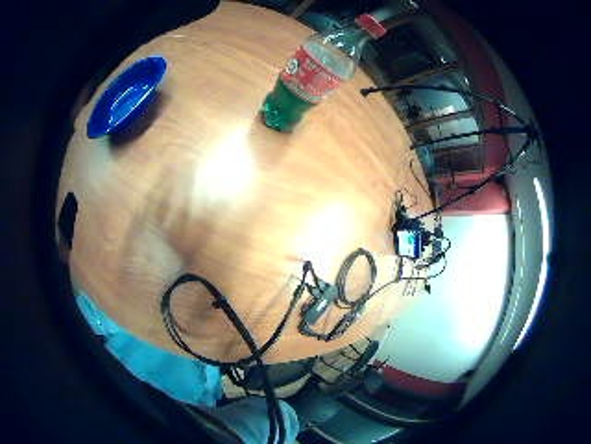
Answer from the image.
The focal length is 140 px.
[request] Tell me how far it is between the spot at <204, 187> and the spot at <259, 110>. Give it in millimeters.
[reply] 172mm
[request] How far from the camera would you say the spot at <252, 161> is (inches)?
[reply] 8in
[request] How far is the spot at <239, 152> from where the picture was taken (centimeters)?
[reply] 20cm
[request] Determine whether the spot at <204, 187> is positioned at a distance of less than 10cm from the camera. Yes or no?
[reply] no
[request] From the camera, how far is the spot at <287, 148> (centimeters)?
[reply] 24cm
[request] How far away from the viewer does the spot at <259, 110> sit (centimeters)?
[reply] 21cm
